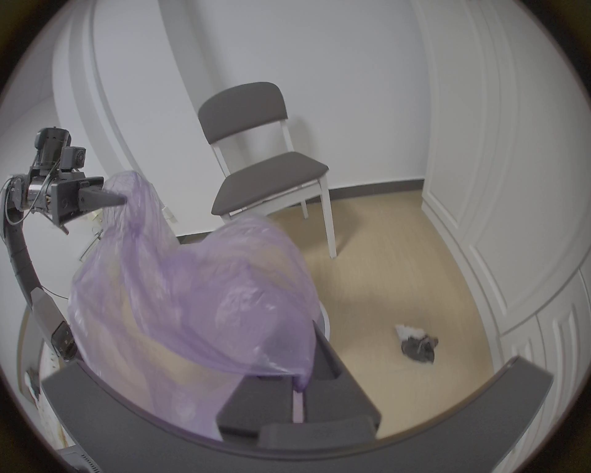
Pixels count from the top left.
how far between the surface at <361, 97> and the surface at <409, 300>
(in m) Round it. They're about 1.00 m apart.
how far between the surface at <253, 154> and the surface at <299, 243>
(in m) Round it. They're about 0.64 m apart.
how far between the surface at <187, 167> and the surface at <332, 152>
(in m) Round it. They're about 0.85 m apart.
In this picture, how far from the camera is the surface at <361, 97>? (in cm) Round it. About 64 cm from the camera.
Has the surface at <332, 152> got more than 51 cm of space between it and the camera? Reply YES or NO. YES
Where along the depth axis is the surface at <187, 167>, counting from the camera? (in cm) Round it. Close to 73 cm.
